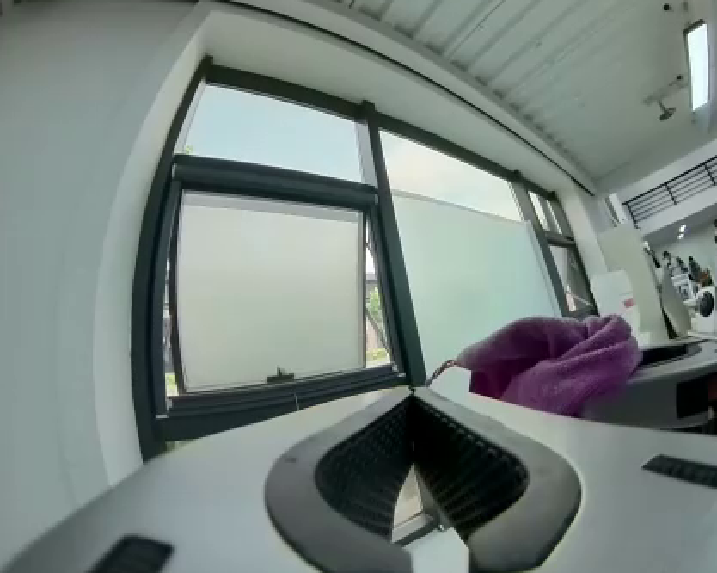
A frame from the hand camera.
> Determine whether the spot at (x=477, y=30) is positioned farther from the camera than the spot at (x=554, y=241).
no
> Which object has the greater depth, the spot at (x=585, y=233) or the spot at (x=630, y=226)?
the spot at (x=585, y=233)
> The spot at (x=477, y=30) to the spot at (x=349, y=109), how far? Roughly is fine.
~1.0m
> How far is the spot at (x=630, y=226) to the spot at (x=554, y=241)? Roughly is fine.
~0.9m
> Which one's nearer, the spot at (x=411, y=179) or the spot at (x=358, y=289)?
the spot at (x=358, y=289)
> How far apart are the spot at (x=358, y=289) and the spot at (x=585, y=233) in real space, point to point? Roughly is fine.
~2.7m
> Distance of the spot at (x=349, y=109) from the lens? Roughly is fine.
~1.3m
